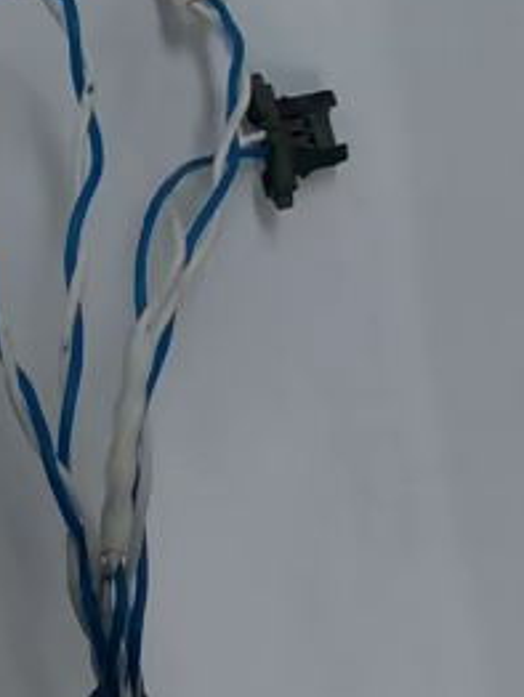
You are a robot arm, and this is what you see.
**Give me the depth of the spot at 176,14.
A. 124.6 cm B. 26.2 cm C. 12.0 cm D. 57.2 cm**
C

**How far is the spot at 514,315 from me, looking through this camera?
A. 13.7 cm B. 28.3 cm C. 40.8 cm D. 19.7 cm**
A

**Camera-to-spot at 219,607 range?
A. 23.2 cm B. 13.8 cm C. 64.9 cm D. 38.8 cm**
B

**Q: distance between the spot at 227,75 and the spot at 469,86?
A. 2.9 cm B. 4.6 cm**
A

